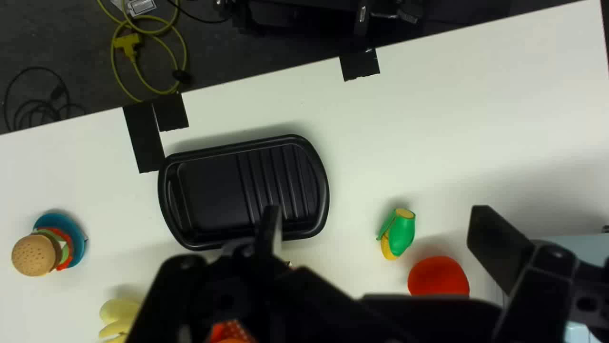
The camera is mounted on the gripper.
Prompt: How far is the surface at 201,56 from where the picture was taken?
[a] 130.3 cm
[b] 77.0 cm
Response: [a] 130.3 cm

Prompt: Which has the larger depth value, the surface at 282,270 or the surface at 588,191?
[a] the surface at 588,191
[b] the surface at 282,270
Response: [a] the surface at 588,191

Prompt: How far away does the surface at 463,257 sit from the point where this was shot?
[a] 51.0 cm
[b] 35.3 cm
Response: [a] 51.0 cm

